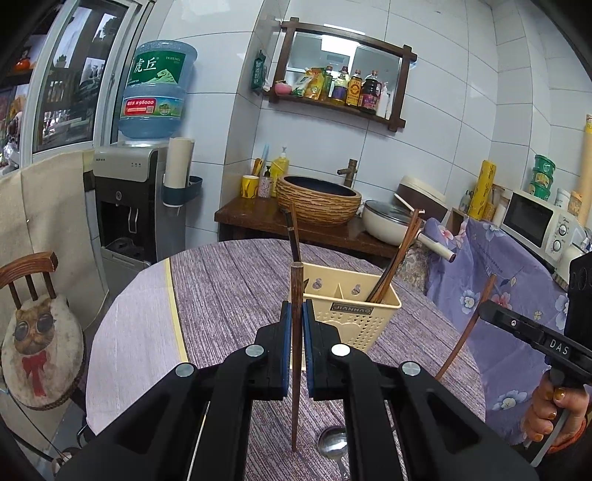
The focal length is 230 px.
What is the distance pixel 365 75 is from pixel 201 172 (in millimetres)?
973

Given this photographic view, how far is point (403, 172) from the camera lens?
1.14 m

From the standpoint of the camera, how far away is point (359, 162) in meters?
1.14

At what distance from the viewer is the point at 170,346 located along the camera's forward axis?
0.944 feet

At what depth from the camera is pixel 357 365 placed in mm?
69

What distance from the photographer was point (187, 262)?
495 millimetres

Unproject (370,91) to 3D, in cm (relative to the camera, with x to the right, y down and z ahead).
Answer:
(36.3, -77.0, 88.0)

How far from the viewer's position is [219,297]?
41.7 cm

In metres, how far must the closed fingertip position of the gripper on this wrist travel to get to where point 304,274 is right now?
0.18

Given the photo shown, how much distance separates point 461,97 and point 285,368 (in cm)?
161.2

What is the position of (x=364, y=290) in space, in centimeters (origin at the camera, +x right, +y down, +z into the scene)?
(9.9, 6.2, 32.0)

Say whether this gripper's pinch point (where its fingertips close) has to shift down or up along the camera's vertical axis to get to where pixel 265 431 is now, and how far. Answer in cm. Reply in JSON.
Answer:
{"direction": "down", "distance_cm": 19.2}

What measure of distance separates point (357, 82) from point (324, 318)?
114.2 cm

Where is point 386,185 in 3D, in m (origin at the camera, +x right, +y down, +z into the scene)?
(0.508, -0.356, 1.182)

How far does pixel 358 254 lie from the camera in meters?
0.91

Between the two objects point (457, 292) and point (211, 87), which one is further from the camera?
point (457, 292)

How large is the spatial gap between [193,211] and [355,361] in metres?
0.98

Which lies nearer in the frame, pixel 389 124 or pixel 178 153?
pixel 178 153

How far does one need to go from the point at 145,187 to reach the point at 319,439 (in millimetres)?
764

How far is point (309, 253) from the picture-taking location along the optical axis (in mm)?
673

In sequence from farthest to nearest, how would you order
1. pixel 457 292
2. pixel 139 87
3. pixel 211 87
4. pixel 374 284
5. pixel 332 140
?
pixel 332 140
pixel 457 292
pixel 211 87
pixel 139 87
pixel 374 284

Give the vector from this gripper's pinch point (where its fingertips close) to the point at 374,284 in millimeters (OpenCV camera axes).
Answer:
(114, 18, 185)

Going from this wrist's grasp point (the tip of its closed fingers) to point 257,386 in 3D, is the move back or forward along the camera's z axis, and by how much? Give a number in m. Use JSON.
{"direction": "back", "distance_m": 0.065}

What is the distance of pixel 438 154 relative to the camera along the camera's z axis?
1065 mm

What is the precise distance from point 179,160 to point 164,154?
6.7 centimetres

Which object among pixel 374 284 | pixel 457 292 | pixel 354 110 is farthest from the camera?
pixel 354 110

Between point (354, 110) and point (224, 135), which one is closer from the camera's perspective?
point (224, 135)
